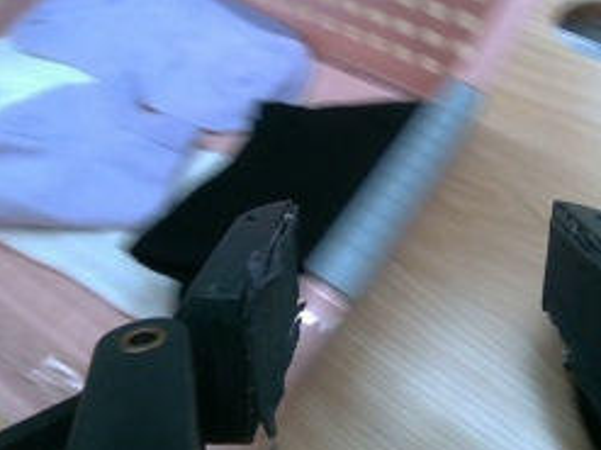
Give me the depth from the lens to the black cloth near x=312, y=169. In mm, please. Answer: Somewhere near 224 millimeters.
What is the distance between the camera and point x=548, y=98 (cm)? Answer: Its depth is about 25.4 centimeters.
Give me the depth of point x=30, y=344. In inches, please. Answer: 9.2 inches from the camera.
